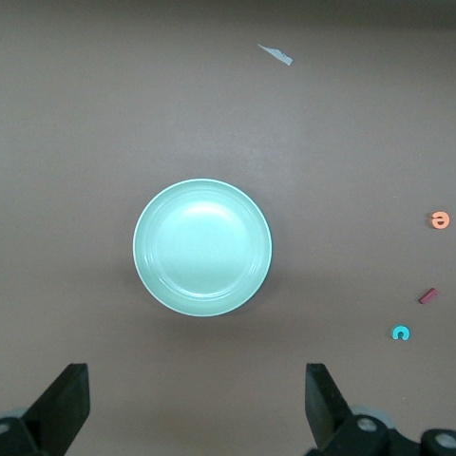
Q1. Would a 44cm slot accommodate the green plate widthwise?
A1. Yep.

